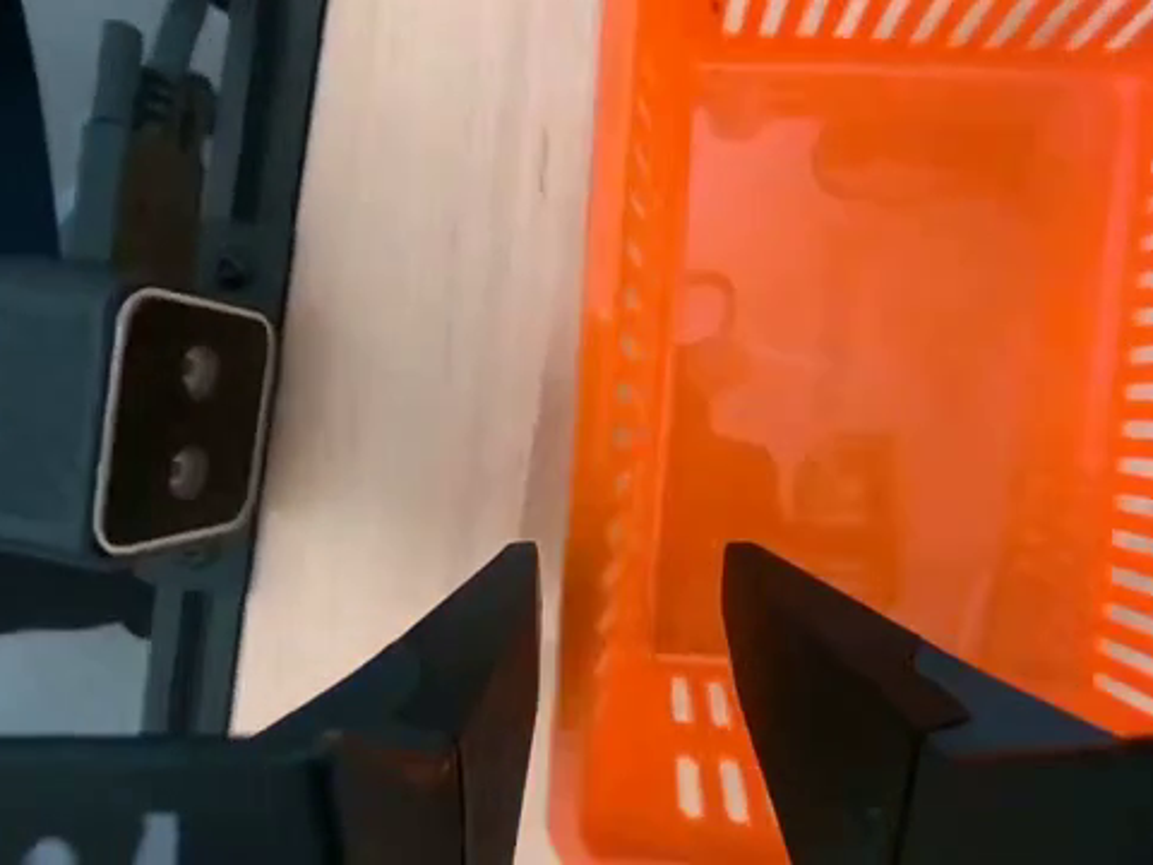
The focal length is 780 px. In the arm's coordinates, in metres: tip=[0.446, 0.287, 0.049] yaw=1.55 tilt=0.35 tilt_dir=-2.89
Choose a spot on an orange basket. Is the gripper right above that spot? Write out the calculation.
Orange basket: at (962, 368)
Going straight down, the gripper lands at: (646, 533)
Gap right in the image ≈ 0.063 m
Gap up in the image ≈ 0.032 m
Image right, in the arm's axes = (cos(yaw), sin(yaw)) = (cos(1.55), sin(1.55)) = (0.021, 1.000)
Image up, in the arm's axes = (-sin(yaw), cos(yaw)) = (-1.000, 0.021)
Move = gap right × image right + gap up × image up = 0.063 × (0.021, 1.000) + 0.032 × (-1.000, 0.021) = (-0.031, 0.064) m
Goal = tip + move = (0.446, 0.287) + (-0.031, 0.064) = (0.415, 0.351) m
Length of the move = √((-0.031)² + 0.064²) = 0.071 m
Lined up (within 0.02 m)? 0.071 ≥ 0.02, so no
